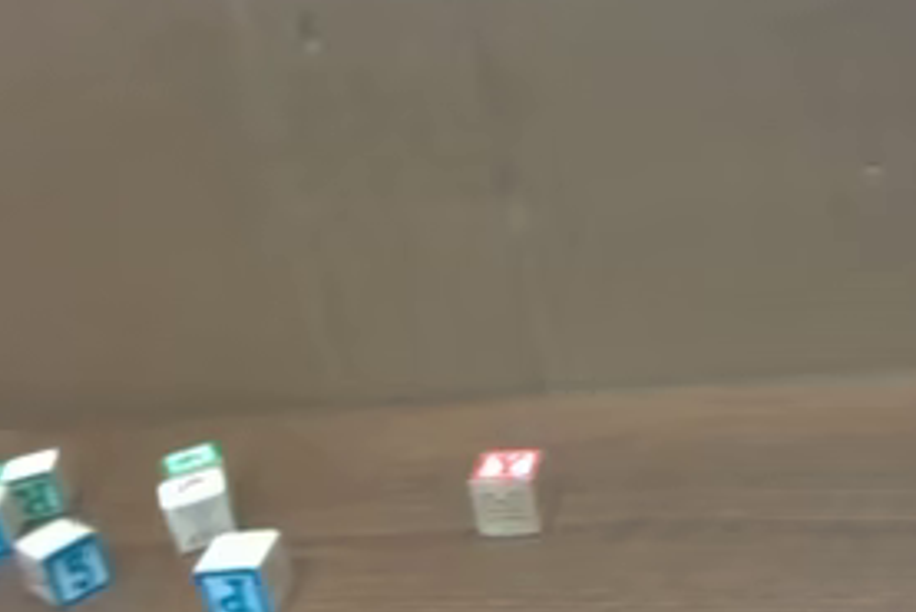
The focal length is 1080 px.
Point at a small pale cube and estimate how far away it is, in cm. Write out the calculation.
Location: (61, 557)
Edges: (26, 581), (100, 544)
Span in the image = √((100 − 26)² + (581 − 544)²) = 83 px
Physical span ≈ 3.9 cm
Distance from the camera = focal length × physical span ÷ span in the image = 1080 × 3.9 ÷ 83 = 50.7 cm
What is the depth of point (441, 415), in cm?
65.6
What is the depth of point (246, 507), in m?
0.589
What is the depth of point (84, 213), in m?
0.695
